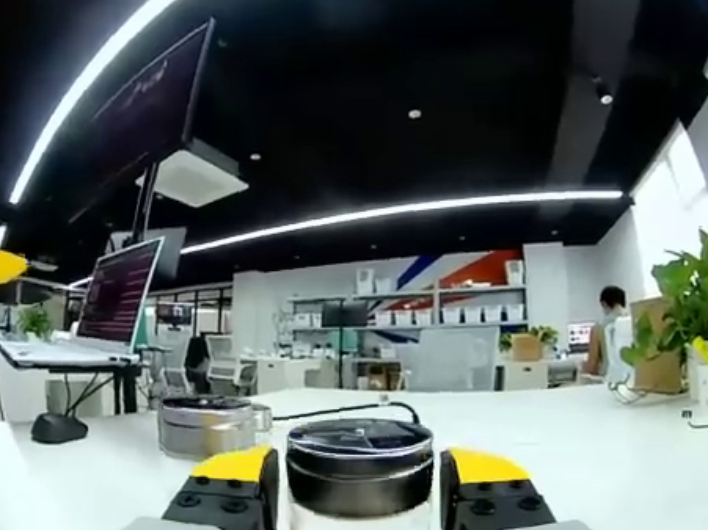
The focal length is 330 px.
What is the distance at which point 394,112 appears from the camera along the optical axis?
8.579 ft

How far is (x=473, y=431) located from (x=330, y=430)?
0.51 meters

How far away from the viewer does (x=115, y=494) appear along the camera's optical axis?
0.19 metres

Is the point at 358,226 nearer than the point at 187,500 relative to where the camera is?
No

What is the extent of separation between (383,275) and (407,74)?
373.3 centimetres

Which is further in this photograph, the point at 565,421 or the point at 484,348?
the point at 484,348

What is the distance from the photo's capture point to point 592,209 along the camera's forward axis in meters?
3.76

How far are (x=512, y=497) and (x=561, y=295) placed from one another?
16.838 ft

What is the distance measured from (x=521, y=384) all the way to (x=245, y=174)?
3485 mm

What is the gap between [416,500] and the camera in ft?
0.27

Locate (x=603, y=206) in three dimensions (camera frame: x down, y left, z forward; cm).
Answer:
(-92.4, -340.6, 357.6)

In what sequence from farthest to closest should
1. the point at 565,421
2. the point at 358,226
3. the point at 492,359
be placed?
1. the point at 358,226
2. the point at 492,359
3. the point at 565,421

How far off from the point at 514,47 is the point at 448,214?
9.356ft

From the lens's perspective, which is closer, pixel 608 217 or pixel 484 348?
pixel 484 348

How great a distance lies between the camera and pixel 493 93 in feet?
7.39

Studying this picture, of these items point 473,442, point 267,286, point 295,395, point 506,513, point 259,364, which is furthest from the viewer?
point 267,286

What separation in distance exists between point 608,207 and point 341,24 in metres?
4.08

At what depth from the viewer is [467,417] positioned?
2.057 ft

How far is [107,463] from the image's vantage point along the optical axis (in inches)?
10.03

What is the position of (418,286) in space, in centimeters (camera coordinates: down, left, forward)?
(33.4, -103.8, 528.4)

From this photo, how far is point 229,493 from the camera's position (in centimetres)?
6.8

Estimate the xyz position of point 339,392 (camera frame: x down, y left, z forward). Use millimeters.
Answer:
(443, 51, 1090)

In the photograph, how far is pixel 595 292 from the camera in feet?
13.01
